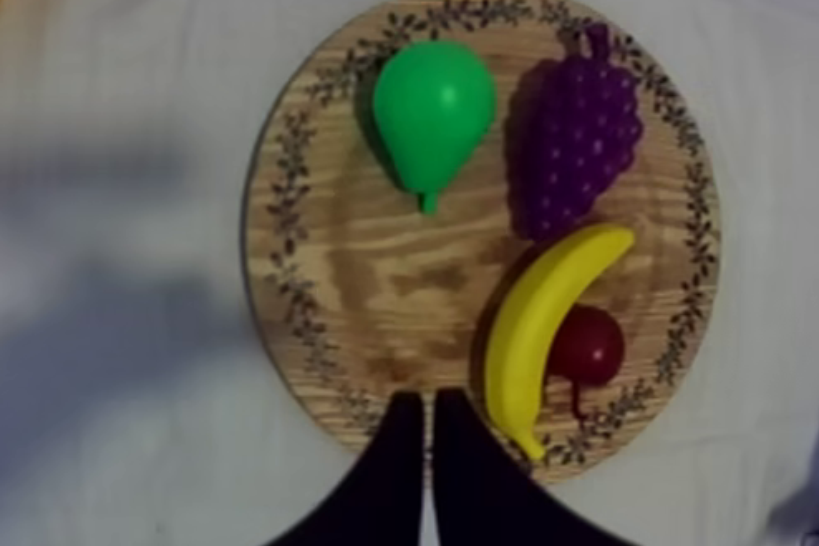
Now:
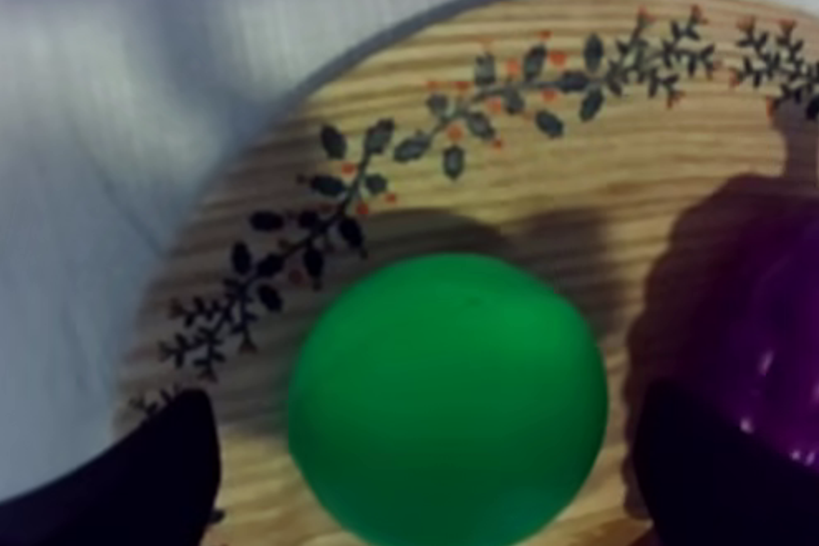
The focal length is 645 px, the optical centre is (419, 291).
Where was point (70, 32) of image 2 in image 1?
out of view
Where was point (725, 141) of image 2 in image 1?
[538, 44]
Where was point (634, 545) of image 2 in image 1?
[522, 257]
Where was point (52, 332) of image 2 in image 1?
[241, 86]
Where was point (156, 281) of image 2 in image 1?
[313, 57]
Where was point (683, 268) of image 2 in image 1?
[525, 96]
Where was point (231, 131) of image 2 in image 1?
[347, 17]
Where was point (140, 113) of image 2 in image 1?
[311, 3]
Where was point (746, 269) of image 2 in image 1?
[549, 78]
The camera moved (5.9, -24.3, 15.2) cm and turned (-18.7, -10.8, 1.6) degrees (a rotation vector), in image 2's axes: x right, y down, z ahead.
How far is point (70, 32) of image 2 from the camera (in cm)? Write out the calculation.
Same point in image 1: out of view, so can't triangulate
Estimated depth ≈ 13.5 cm
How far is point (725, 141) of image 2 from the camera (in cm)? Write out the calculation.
Same point in image 1: (538, 44)
Lens distortion: too large to triangulate
Estimated depth ≈ 15.2 cm
